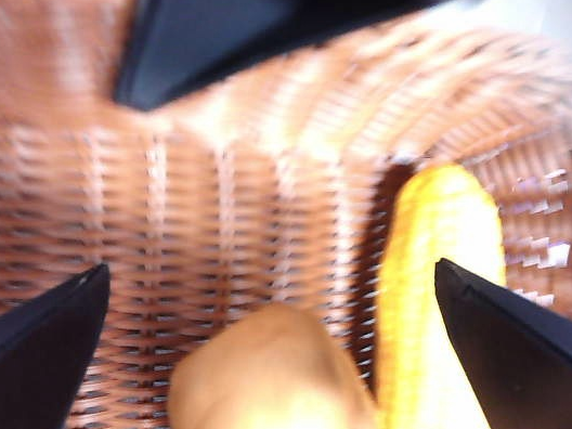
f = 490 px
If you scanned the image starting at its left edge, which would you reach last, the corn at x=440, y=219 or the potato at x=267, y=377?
the corn
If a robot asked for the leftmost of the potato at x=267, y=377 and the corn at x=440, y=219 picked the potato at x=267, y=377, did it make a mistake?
no
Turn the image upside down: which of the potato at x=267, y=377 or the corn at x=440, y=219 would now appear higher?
the potato
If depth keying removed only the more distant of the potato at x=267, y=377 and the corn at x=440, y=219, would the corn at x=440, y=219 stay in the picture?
no
